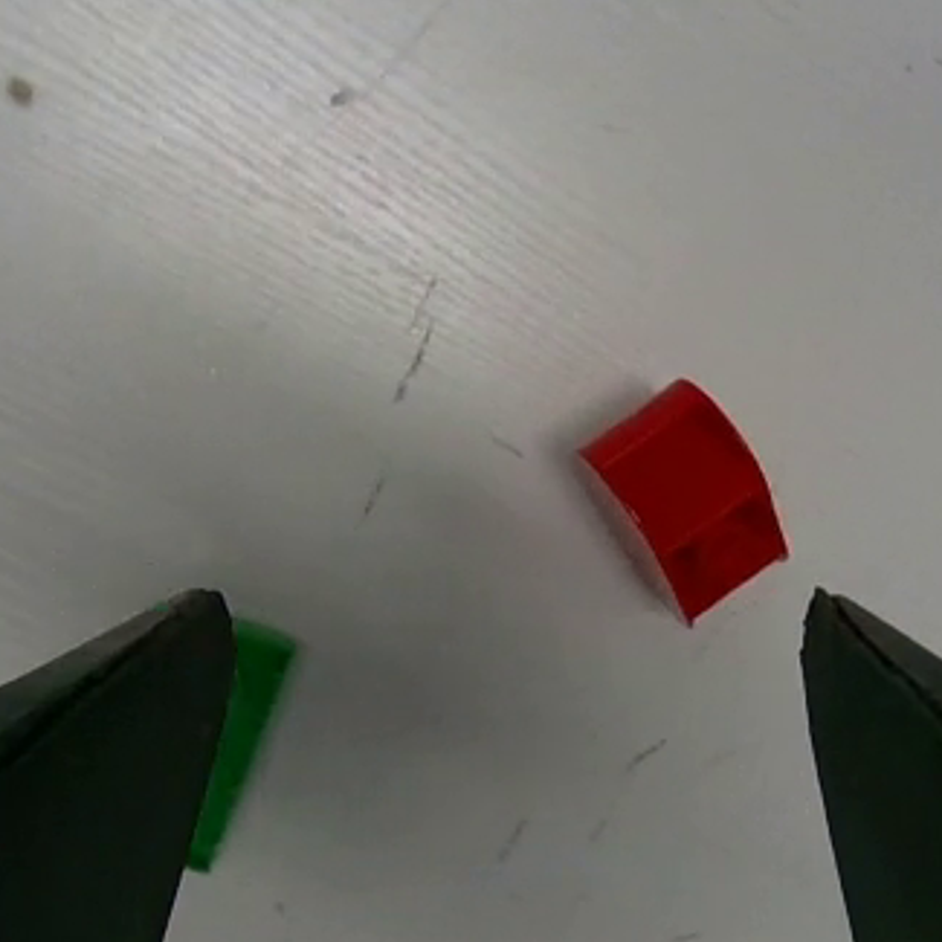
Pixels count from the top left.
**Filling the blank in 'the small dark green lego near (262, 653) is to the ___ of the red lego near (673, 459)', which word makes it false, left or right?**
right

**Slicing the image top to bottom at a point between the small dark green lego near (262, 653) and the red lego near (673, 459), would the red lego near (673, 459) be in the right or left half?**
right

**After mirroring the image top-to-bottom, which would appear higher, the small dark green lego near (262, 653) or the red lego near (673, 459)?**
the small dark green lego

